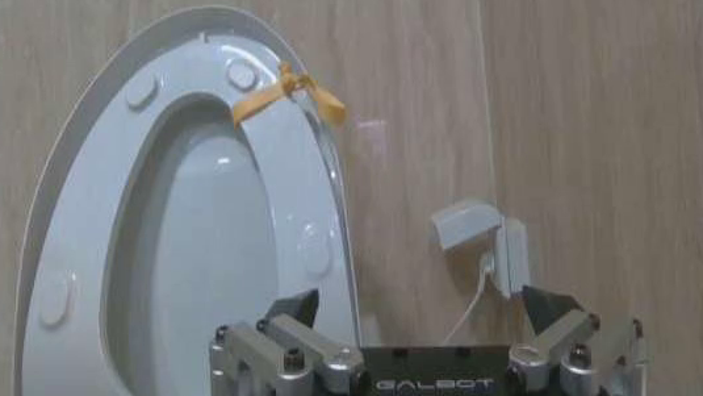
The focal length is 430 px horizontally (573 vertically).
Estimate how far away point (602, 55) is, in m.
0.533
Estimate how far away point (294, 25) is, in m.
0.853
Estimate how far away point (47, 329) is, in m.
0.461
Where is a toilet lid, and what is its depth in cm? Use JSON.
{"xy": [179, 217], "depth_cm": 55.7}
